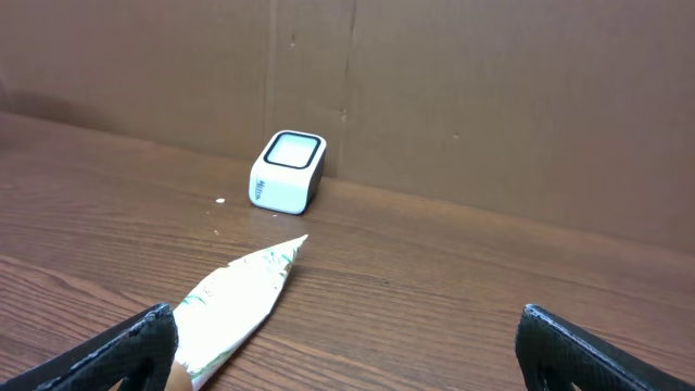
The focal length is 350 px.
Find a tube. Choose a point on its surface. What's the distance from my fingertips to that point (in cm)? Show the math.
Where the fingertips would meet: at (343, 323), depth ≈ 9.5 cm
Tube: at (225, 307), depth ≈ 29.4 cm
Forward = object depth − fingertip depth = 29.4 − 9.5 = 19.9 cm
Right of the fingertips ≈ -9.9 cm
Down from the fingertips ≈ 6.0 cm
Distance = √(forward² + right² + down²) = √(19.9² + (-9.9)² + 6.0²) = 23.0 cm
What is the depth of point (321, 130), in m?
0.641
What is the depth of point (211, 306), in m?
0.287
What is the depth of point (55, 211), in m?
0.457
